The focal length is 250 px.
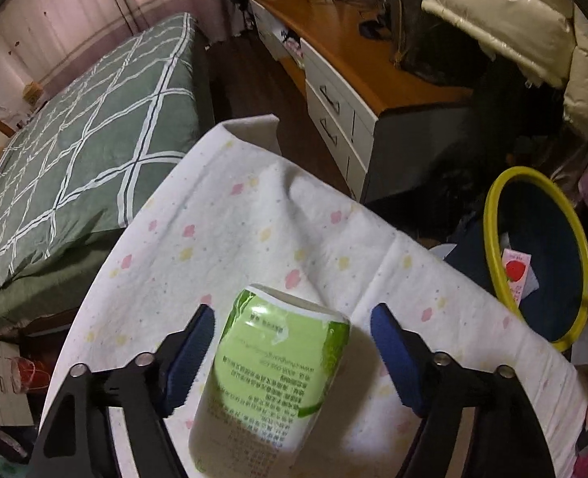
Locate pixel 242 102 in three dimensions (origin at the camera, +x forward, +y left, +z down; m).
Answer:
(1.474, 0.342, -0.917)

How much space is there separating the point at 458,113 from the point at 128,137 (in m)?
0.83

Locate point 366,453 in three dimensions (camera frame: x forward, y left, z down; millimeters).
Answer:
(102, -44, 126)

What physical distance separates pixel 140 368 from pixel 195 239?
0.307 ft

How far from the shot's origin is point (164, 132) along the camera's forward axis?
496mm

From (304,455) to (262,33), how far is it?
2013 millimetres

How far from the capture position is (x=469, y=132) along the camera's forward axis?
53.5cm

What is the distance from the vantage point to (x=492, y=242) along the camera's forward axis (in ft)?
0.63

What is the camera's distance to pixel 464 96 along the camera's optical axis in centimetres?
43.8

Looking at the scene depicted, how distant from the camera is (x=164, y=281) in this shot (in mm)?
139

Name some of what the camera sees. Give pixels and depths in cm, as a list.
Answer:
- green-labelled bottle (267,389): 7.8 cm
- cloth-covered bench (218,230): 14.7 cm

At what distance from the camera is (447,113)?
1.505ft

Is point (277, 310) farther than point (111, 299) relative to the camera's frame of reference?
No

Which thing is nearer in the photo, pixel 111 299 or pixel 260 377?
pixel 260 377

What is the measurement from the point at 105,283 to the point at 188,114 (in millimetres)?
572

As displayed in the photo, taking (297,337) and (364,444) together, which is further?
(364,444)

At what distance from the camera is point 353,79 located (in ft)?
1.64

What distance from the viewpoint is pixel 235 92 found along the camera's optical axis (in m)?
1.53
